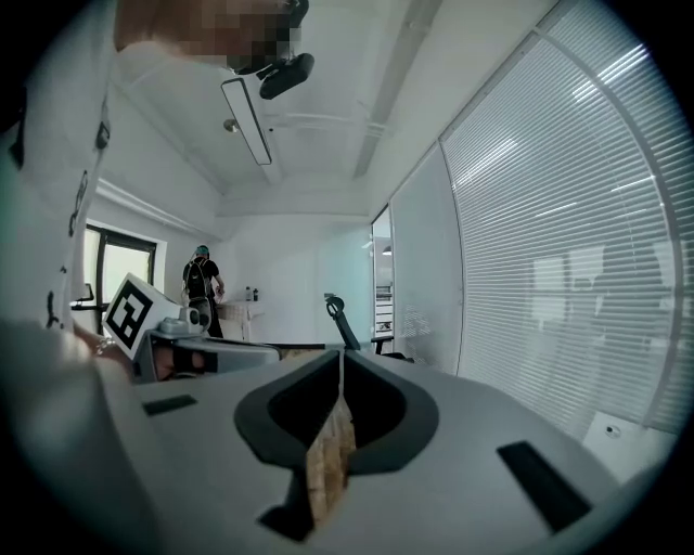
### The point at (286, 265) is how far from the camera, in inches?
about 108.0 inches

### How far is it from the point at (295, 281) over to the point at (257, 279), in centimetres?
about 67.9 centimetres

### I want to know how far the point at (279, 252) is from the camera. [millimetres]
about 2751 millimetres

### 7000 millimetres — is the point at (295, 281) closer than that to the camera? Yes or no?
yes

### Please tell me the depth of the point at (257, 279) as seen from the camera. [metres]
about 2.644 metres

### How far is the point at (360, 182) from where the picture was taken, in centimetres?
about 318.0 centimetres

